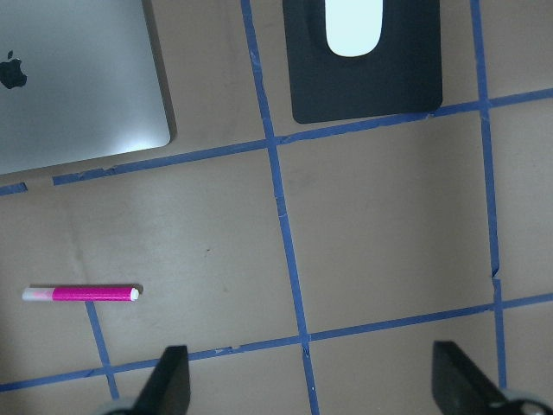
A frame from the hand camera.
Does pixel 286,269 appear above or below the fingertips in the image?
In the image, pixel 286,269 is above the fingertips.
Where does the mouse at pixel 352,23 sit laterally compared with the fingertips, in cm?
That's 6.4 centimeters right.
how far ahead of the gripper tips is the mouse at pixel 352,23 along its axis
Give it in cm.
Close to 27.7 centimeters.
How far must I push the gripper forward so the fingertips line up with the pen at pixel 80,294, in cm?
Around 30.0 centimeters forward.
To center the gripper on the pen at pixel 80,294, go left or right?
Should be left.
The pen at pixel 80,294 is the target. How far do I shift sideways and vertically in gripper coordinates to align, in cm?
Shift 24.3 centimeters left and 7.7 centimeters down.
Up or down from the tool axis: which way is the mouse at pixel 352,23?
The gripper should go up.
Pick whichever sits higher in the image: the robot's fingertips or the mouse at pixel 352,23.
In the image, the mouse at pixel 352,23 appears higher than the robot's fingertips.
